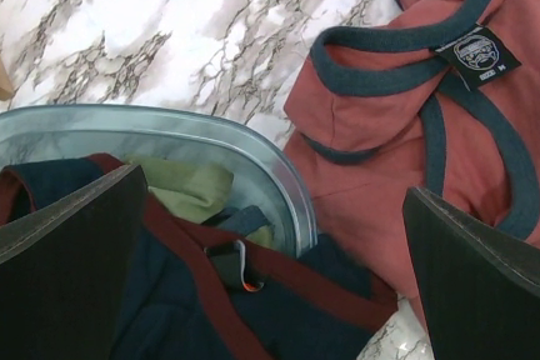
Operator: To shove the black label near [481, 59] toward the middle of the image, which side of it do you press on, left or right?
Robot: right
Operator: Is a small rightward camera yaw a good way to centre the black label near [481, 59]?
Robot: yes
